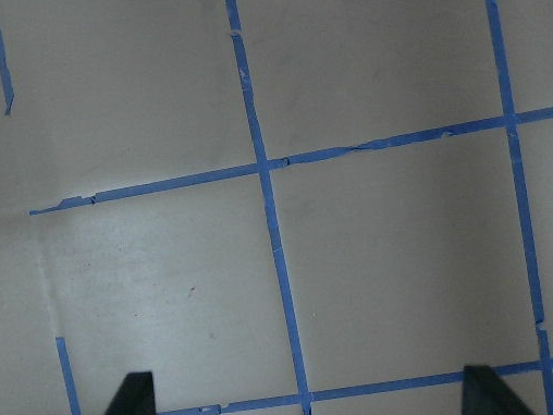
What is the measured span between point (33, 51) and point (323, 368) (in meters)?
0.438

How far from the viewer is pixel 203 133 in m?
0.504

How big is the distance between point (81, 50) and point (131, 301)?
261mm

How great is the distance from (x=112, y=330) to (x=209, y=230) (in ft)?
0.494

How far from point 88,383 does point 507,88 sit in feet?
1.701

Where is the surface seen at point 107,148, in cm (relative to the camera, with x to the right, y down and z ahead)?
(-17.3, -6.0, 51.3)

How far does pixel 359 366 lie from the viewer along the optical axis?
1.691 feet

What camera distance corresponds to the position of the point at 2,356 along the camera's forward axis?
0.547m

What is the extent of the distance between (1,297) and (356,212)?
38.7 cm

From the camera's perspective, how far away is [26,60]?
51.0 centimetres

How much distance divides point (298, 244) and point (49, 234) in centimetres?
26.1

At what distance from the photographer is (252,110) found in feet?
1.632

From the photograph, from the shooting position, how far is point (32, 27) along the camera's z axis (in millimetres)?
506

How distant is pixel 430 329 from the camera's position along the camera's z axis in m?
0.506

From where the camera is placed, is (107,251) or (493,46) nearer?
(493,46)

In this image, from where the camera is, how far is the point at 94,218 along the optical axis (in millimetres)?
522

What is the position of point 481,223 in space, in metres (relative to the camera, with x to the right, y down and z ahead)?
(0.197, 0.016, 0.491)

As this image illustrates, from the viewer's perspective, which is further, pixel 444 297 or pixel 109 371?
pixel 109 371

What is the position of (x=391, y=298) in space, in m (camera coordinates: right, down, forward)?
(0.114, 0.091, 0.506)

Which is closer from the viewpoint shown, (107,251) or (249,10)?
(249,10)

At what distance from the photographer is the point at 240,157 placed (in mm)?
503
